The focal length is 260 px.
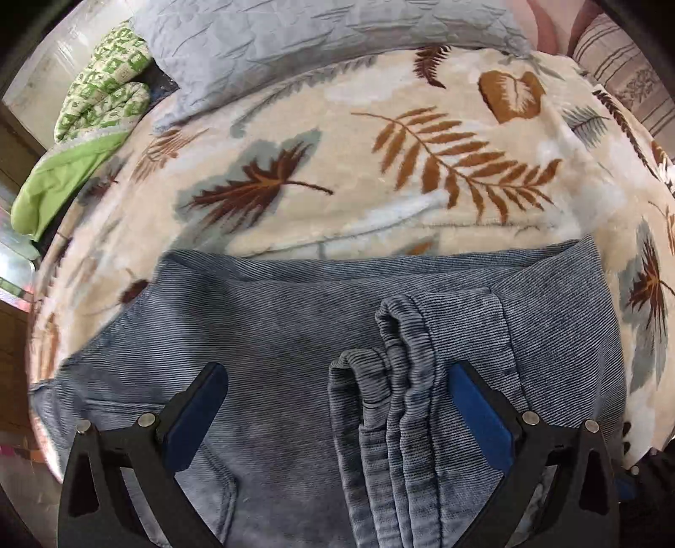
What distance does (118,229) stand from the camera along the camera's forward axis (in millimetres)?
222

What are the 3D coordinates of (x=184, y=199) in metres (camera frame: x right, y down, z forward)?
(-0.146, -0.088, 0.208)

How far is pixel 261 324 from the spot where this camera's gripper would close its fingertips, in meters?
0.042

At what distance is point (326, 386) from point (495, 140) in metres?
0.233

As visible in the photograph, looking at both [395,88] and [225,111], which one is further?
[225,111]

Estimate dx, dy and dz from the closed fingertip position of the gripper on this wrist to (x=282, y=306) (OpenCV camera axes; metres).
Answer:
(-0.028, -0.026, 0.002)

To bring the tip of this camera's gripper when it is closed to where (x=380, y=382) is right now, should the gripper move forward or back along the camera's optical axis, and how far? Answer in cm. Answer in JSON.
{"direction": "back", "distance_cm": 2.5}

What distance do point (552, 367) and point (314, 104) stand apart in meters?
0.302

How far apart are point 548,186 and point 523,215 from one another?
2.27 inches

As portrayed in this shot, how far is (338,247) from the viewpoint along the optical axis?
0.152 metres

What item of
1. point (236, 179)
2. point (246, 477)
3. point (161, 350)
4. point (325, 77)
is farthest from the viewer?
point (325, 77)

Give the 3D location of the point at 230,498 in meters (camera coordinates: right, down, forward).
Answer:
(-0.057, 0.112, 0.097)

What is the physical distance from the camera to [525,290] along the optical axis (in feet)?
0.347

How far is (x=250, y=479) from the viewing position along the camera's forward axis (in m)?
0.101

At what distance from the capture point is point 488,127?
174mm

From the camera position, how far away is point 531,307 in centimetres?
10.1

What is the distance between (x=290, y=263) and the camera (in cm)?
14.5

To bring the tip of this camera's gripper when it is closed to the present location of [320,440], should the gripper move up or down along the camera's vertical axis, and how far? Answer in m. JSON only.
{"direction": "down", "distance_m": 0.035}

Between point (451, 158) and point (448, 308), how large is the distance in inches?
5.09

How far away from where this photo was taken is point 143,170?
0.259 metres

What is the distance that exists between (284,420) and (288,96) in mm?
325

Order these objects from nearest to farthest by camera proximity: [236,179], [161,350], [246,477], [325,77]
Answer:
[246,477]
[161,350]
[236,179]
[325,77]

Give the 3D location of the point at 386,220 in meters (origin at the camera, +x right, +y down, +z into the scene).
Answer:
(0.030, -0.042, 0.151)

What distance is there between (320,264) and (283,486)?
11.9cm

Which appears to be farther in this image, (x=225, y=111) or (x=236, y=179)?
(x=225, y=111)

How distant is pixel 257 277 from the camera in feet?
0.469

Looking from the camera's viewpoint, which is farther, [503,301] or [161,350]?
[161,350]
